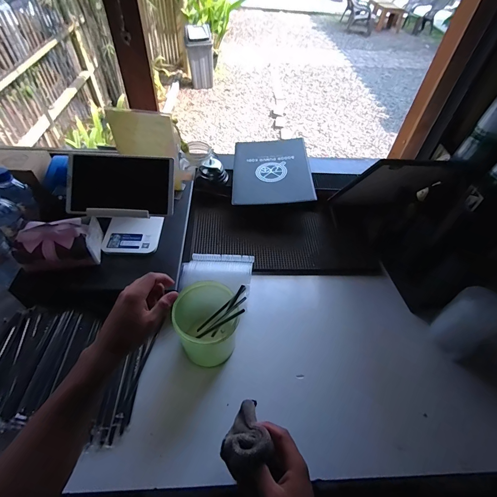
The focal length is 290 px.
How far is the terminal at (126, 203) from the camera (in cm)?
61.5
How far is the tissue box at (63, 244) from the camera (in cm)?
59.4
